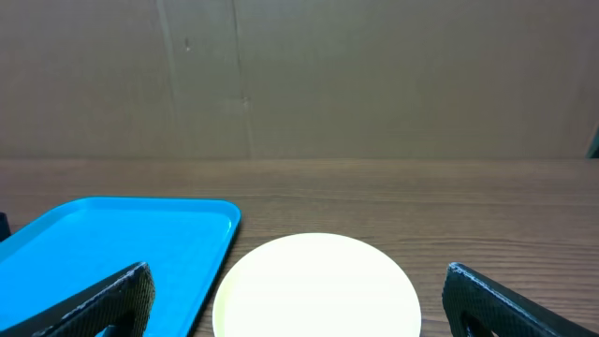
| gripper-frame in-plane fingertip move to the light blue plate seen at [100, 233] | left: 0.27 m / down: 0.19 m |
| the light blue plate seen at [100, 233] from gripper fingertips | 0.42 m |
